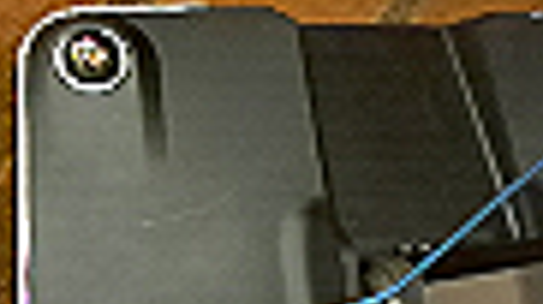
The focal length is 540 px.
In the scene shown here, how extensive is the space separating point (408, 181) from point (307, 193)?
11.2 cm

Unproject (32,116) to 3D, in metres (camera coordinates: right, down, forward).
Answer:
(-0.176, -0.026, 0.427)

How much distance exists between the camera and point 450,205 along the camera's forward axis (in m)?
0.487

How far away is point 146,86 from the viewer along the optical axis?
45.1 cm

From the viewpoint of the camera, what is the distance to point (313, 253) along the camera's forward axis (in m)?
0.413

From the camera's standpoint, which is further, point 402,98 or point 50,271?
point 402,98

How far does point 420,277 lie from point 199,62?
25.2 cm

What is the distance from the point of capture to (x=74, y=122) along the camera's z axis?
16.93 inches

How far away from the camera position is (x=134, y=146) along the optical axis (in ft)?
1.419

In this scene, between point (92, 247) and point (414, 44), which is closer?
point (92, 247)

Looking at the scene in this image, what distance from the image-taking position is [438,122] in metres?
0.522

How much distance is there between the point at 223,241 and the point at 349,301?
10.5 centimetres

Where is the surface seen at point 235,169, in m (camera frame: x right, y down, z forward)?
(-0.028, 0.015, 0.436)

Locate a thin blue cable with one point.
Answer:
(486, 211)

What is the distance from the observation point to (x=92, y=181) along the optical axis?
1.374ft

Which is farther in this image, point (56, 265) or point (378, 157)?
point (378, 157)

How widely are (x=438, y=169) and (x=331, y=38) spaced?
167 mm

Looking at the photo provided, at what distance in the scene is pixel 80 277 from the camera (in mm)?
395
